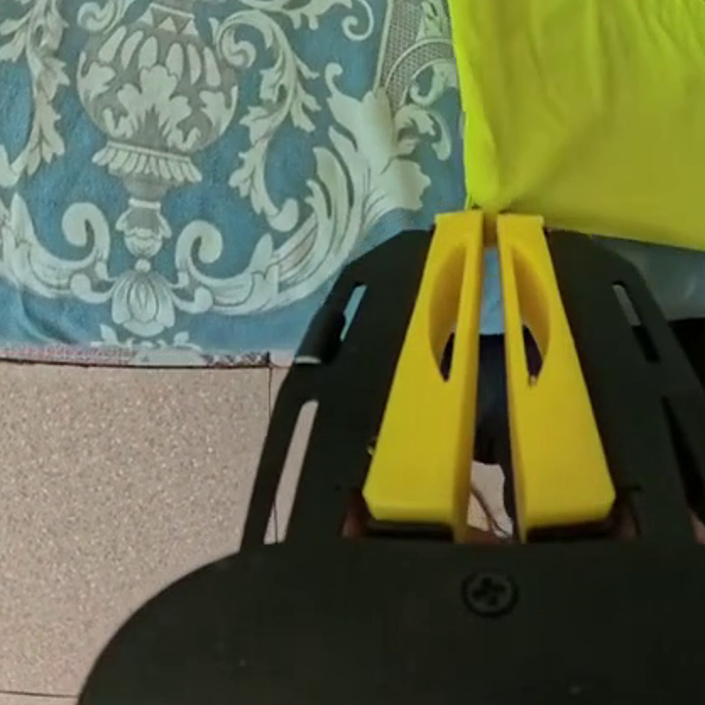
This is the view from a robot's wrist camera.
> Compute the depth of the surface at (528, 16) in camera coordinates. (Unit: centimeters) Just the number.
31.7
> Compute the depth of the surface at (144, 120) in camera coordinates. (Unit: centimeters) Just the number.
24.3
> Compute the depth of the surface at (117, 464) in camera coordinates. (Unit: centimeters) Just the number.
97.4
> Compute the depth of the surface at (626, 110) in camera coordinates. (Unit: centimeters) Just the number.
40.5
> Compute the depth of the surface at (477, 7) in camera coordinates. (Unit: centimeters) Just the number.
28.8
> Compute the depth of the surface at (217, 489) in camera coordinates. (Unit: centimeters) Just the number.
109.2
